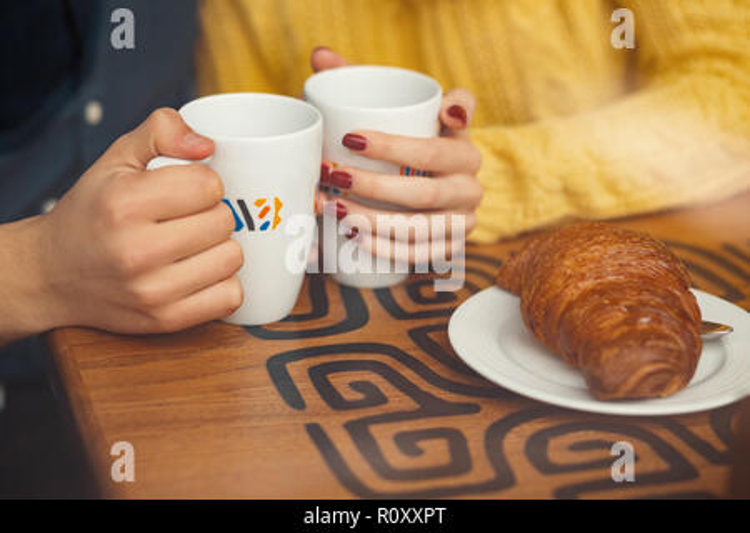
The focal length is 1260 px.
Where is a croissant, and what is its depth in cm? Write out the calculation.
Location: (609, 307)
Opposite edges: (525, 245), (694, 372)
Size in pixels = √((694 − 525)² + (372 − 245)²) = 211 px
Physical size ≈ 9.9 cm
Distance from the camera = focal length × physical size ÷ size in pixels = 1260 × 9.9 ÷ 211 = 59.1 cm
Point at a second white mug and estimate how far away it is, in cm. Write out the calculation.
Location: (372, 114)
Opposite edges: (365, 287), (375, 67)
Size in pixels = √((375 − 365)² + (287 − 67)²) = 220 px
Physical size ≈ 12.4 cm
Distance from the camera = focal length × physical size ÷ size in pixels = 1260 × 12.4 ÷ 220 = 71.0 cm
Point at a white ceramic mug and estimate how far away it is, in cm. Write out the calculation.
Location: (262, 187)
Opposite edges: (252, 94), (275, 320)
Size in pixels = √((275 − 252)² + (320 − 94)²) = 227 px
Physical size ≈ 11.5 cm
Distance from the camera = focal length × physical size ÷ size in pixels = 1260 × 11.5 ÷ 227 = 63.8 cm
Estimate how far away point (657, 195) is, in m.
0.785
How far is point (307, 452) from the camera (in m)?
0.554
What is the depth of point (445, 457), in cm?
55.2
